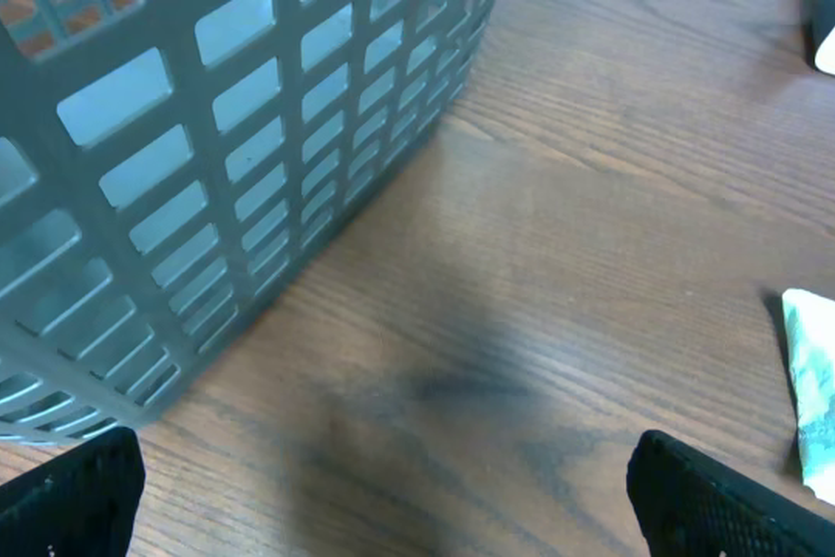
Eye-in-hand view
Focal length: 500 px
forward reach from fingertips to the grey basket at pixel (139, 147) - 52 mm
the grey basket lateral offset from the fingertips - left: 58 mm
Vertical direction from the gripper's centerline to the grey basket in wrist view - up
